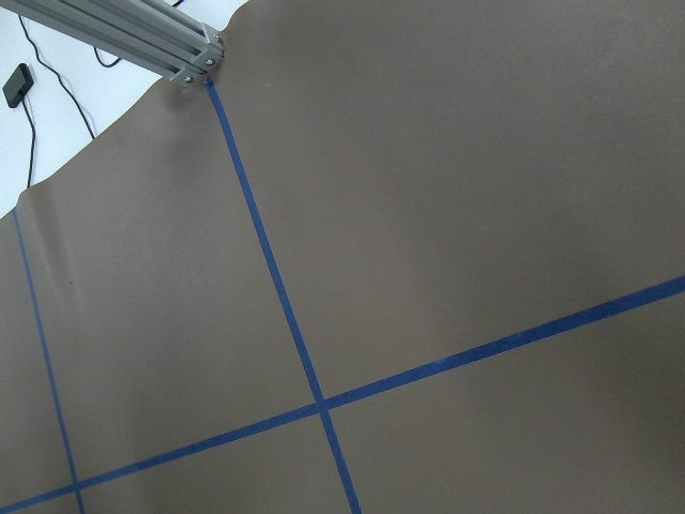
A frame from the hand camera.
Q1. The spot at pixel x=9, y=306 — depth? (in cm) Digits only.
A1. 72.0

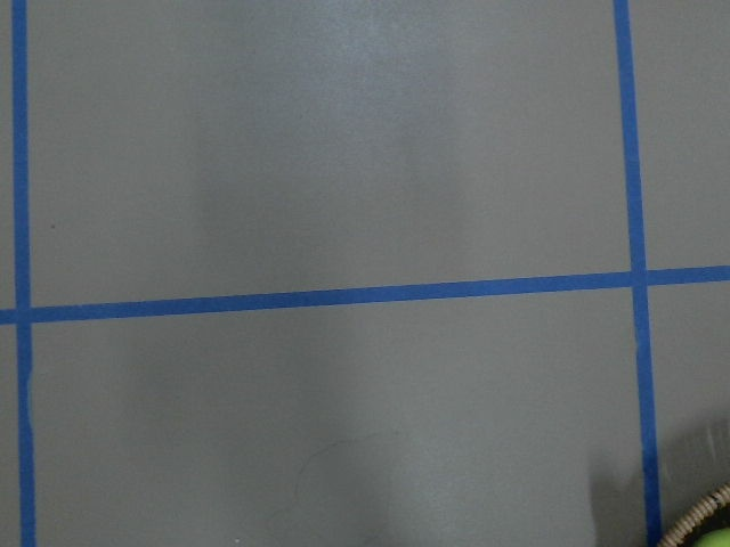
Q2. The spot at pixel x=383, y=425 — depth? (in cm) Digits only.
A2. 34.2

